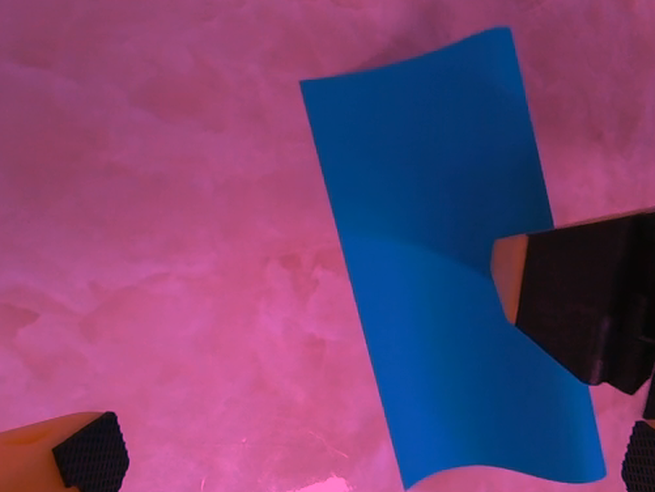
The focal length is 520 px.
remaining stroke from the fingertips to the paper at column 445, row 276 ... 14.5 cm.
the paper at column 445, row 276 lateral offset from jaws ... 3.3 cm to the right.
